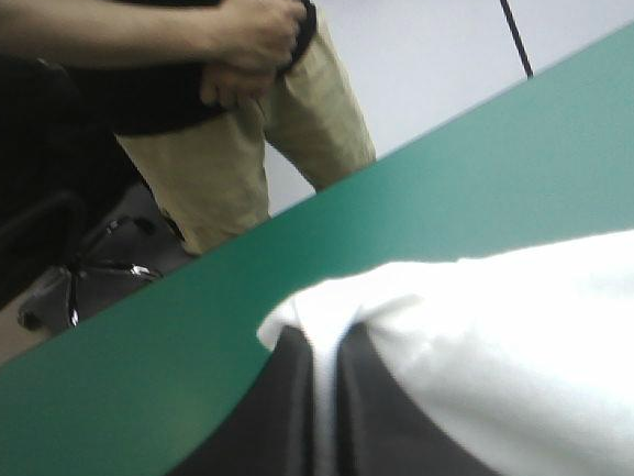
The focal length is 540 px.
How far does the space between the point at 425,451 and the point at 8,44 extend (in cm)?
65.0

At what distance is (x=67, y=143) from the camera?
1.247m

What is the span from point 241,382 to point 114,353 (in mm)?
166

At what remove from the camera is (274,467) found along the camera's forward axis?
68 mm

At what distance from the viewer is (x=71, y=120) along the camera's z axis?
1.229 meters

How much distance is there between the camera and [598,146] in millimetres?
556

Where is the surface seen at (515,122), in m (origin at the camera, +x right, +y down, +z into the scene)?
(0.225, -0.131, 0.612)

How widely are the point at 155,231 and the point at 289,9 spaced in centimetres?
149.9

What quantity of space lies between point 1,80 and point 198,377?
885 millimetres

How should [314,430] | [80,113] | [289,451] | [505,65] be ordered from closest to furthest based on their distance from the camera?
[289,451], [314,430], [80,113], [505,65]

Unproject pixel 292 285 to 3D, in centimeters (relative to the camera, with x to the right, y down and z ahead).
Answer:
(-2.6, 5.0, 58.1)

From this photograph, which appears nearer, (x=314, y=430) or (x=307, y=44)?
(x=314, y=430)

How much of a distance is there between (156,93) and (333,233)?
294 mm

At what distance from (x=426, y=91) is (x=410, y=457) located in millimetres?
1823

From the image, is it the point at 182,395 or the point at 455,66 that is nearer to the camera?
the point at 182,395

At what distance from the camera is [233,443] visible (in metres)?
0.074

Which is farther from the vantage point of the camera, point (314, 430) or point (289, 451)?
point (314, 430)

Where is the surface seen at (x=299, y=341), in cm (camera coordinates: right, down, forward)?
(-0.3, 2.0, 10.6)

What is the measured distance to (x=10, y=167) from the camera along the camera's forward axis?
3.999 feet

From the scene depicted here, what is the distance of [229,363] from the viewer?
1.801 feet

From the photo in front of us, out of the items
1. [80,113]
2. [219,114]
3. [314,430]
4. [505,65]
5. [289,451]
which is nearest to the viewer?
[289,451]

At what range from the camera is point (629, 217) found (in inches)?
19.65

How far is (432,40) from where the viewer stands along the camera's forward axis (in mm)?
1926
